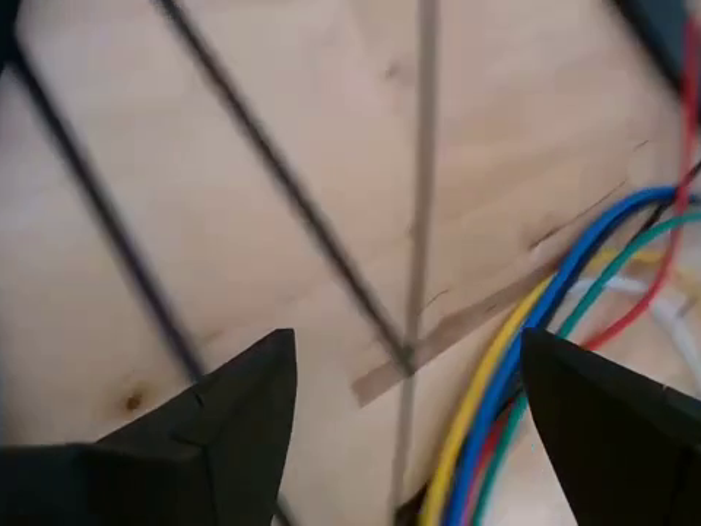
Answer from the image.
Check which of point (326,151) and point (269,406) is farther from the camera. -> point (326,151)
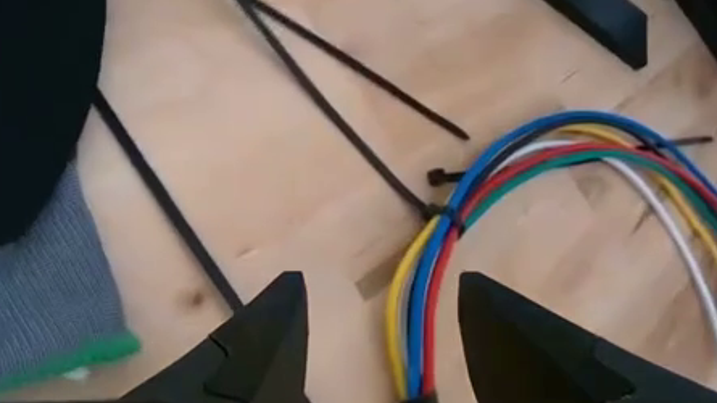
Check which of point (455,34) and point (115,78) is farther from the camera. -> point (455,34)
